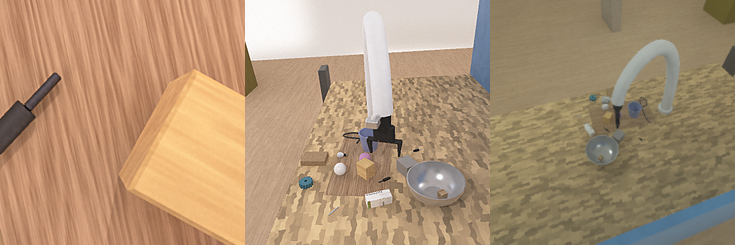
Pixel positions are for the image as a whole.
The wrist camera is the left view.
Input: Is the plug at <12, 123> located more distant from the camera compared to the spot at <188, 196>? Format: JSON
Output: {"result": true}
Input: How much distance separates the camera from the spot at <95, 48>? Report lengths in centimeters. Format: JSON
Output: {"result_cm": 20.5}
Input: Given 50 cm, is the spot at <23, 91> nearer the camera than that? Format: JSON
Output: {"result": true}
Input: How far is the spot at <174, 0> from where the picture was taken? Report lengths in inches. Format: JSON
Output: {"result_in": 8.1}
